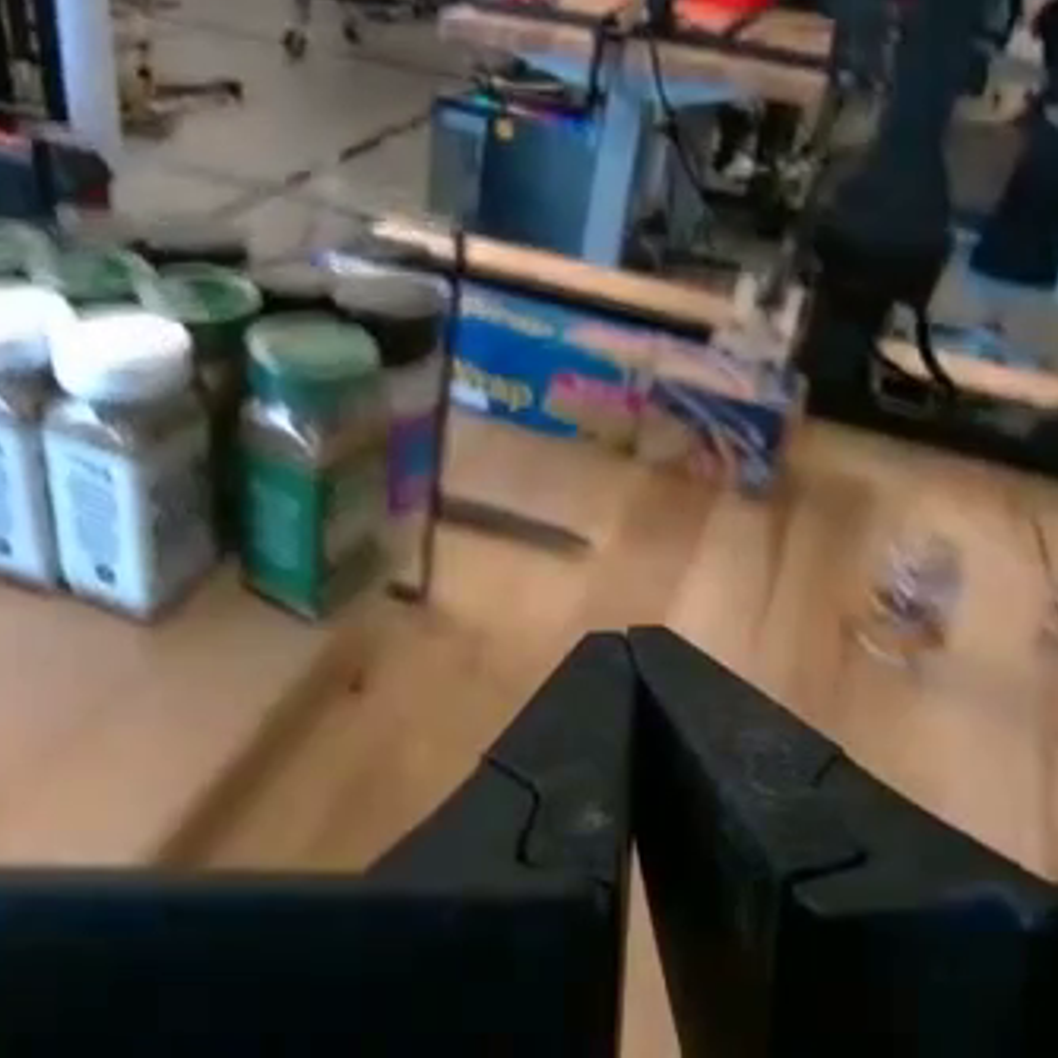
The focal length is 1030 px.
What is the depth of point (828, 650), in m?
0.489
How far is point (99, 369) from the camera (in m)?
0.327
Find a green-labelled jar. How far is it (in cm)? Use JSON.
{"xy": [312, 422], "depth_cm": 35.2}
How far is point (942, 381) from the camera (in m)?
0.706
